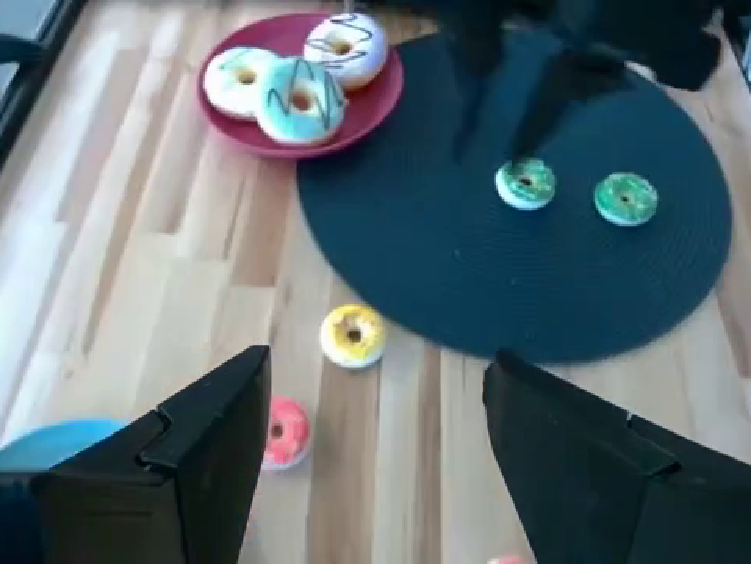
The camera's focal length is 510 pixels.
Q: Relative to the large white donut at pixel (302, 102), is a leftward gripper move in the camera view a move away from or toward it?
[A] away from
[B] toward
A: B
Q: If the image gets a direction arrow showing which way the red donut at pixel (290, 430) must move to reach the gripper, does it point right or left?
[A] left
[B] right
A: B
